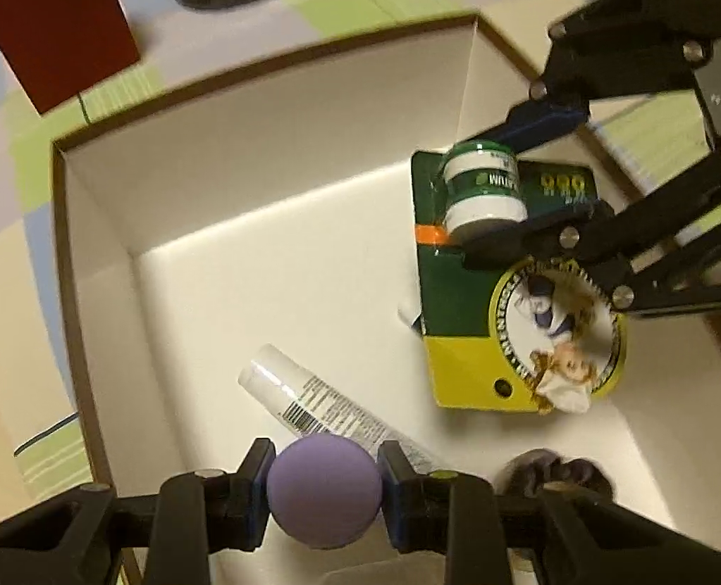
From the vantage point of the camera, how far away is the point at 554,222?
16.7 cm

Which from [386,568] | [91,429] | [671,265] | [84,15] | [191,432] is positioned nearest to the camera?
[671,265]

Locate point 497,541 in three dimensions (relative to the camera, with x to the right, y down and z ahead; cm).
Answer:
(2.2, 3.9, 7.4)

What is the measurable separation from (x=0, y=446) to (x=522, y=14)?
2.488 ft

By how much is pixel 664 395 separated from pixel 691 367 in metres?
0.03

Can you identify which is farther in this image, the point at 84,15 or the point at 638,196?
the point at 84,15

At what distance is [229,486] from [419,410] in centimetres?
18.2

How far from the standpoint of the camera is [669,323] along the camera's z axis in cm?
21.2

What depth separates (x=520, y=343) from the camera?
19.2cm

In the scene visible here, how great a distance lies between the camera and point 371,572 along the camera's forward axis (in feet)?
0.77

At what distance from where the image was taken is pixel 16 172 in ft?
1.17

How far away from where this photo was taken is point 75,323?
18.4 centimetres

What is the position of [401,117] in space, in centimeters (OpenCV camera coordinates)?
(2.6, -11.0, 31.7)

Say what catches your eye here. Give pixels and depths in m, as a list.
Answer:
- white-lined cardboard box [270, 184]: 0.322 m
- lilac tube [323, 495]: 0.114 m

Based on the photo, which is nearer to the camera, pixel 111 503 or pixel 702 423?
pixel 111 503

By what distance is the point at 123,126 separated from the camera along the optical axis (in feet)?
0.77

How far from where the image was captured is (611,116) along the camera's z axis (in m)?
0.39

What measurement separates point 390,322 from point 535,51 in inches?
11.86
